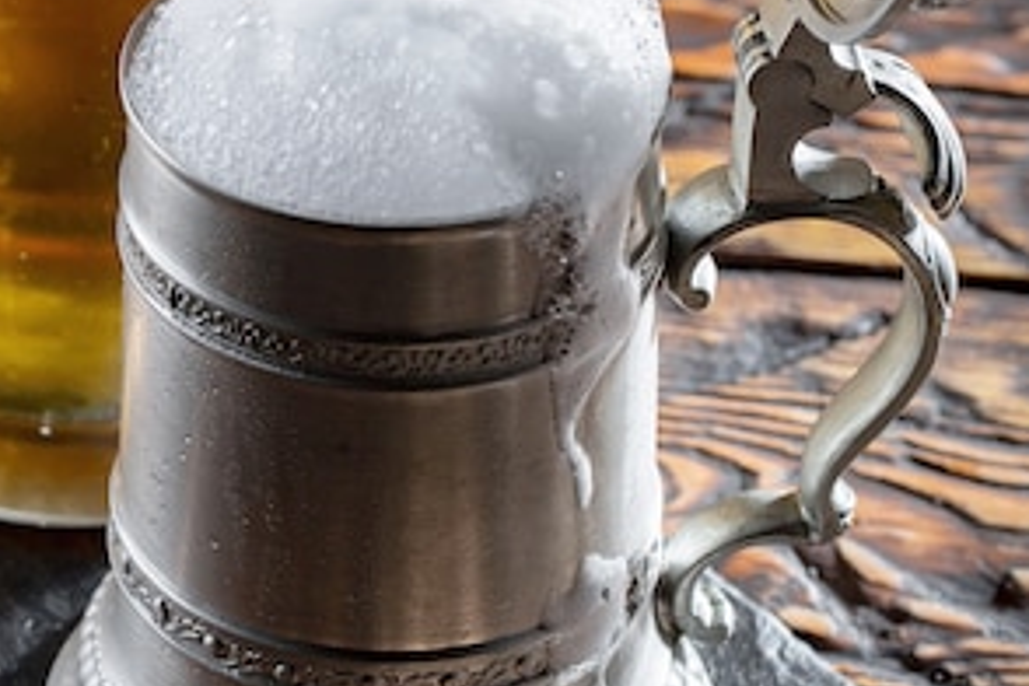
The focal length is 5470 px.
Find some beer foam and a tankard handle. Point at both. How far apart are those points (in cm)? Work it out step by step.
Beer foam: at (407, 64), depth ≈ 93.4 cm
Tankard handle: at (820, 194), depth ≈ 94.4 cm
Gap across the image ≈ 7.5 cm
Depth gap = 94.4 - 93.4 = 1.0 cm
Straight-line distance = sqrt(gap across the image^2 + depth gap^2) = sqrt(7.5^2 + 1.0^2) = 7.6 cm
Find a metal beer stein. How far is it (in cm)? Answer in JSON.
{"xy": [516, 369], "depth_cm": 93.2}
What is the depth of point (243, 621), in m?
0.962
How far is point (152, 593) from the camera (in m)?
0.981
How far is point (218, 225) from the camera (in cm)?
93.1
